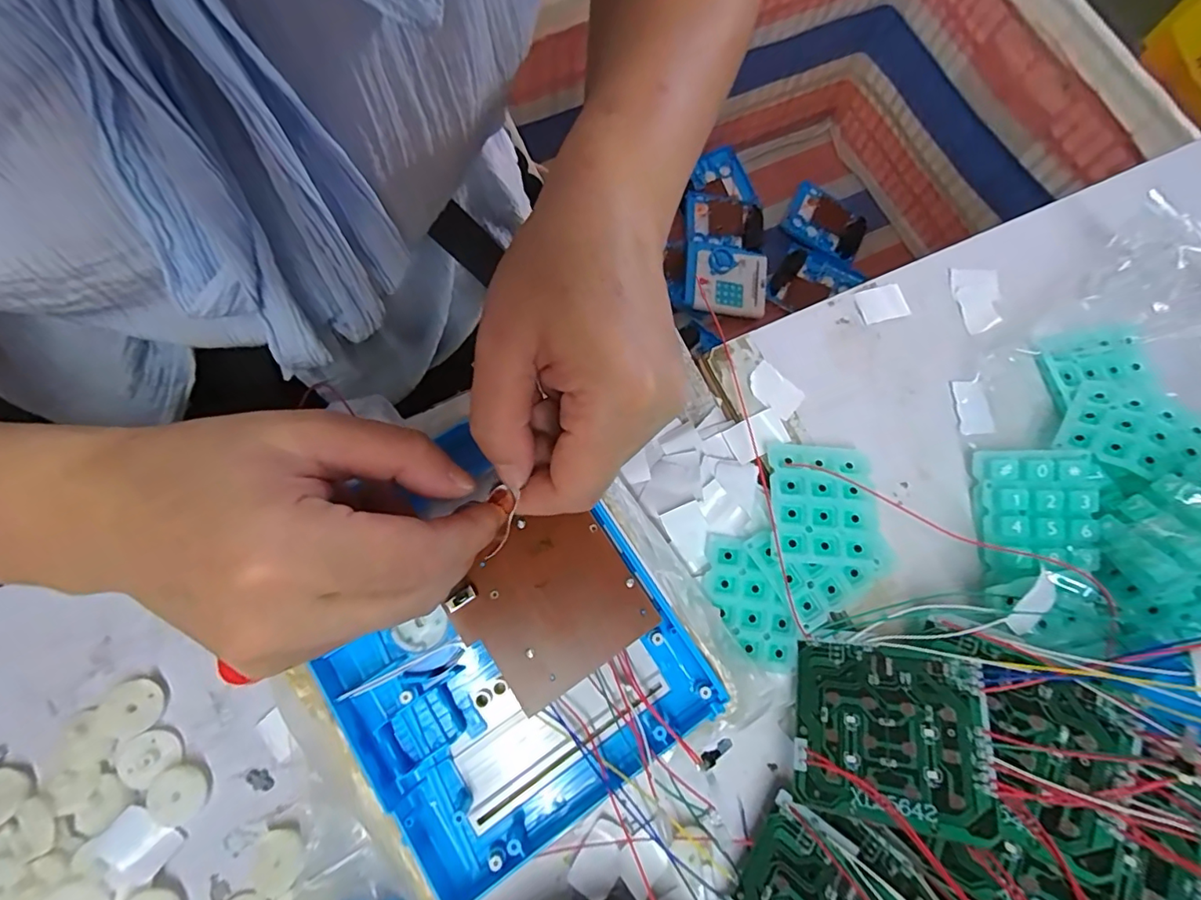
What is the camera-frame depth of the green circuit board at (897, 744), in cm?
22.8
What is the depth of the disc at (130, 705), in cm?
24.5
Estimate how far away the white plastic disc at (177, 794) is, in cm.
23.7
